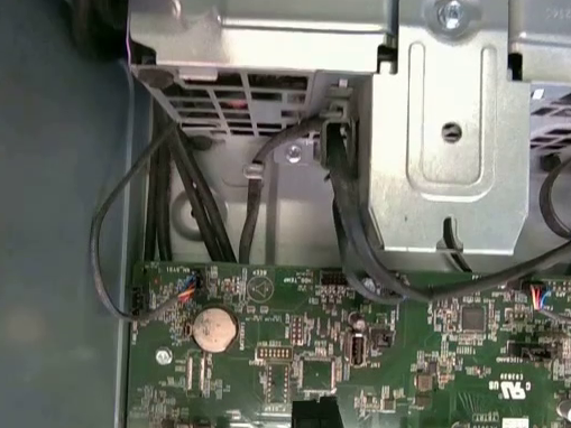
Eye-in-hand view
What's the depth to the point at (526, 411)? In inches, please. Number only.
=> 8.1
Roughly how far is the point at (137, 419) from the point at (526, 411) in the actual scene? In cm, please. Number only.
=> 18.5
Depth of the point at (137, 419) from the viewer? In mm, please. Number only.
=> 203
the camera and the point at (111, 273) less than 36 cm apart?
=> yes
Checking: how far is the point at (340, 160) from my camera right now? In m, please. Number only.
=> 0.147
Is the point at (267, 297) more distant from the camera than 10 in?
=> no
